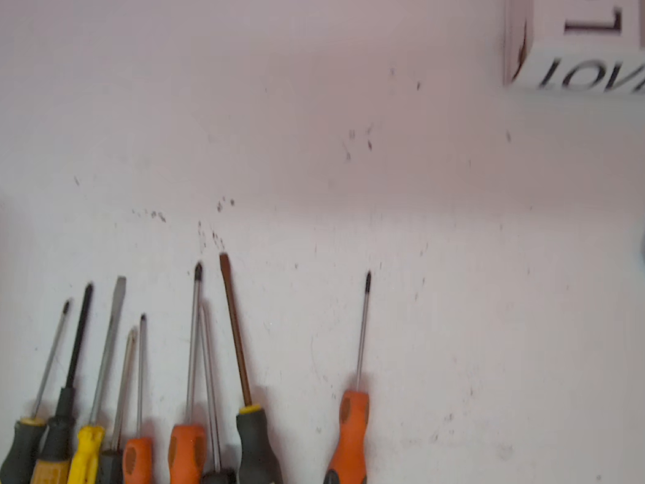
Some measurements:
<question>I want to know how far pixel (606,286) is from the camera.
1) 399 millimetres 2) 275 millimetres</question>
<answer>2</answer>
<question>Depth estimate for pixel (266,323), please.
1) 272 millimetres 2) 66 millimetres 3) 33 millimetres 4) 134 millimetres</question>
<answer>1</answer>
<question>Is pixel (529,362) nearer to the camera than pixel (173,86), or the other way round?
1) pixel (173,86) 2) pixel (529,362)</question>
<answer>2</answer>
